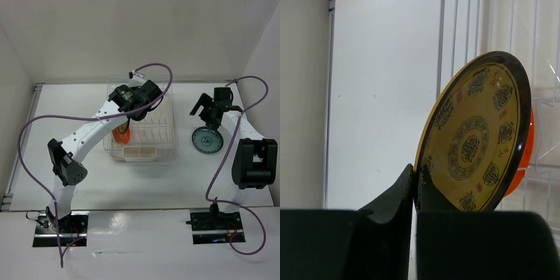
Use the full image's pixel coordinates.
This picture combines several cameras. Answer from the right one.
<question>So is the yellow plate at x=475, y=140 further from the camera than 10 inches, would you say?</question>
<answer>No</answer>
<question>So is the spot at x=366, y=95 further from the camera than 10 inches, would you say?</question>
<answer>Yes</answer>
<question>So is the spot at x=553, y=125 further from the camera than 30 inches, would you say?</question>
<answer>No</answer>
<question>So is the spot at x=409, y=93 further from the camera than 27 inches, would you say?</question>
<answer>No</answer>
<question>So is the spot at x=490, y=33 further from the camera than 8 inches, would you say?</question>
<answer>Yes</answer>
<question>So is the spot at x=415, y=115 further from the camera than 7 inches, would you say?</question>
<answer>Yes</answer>
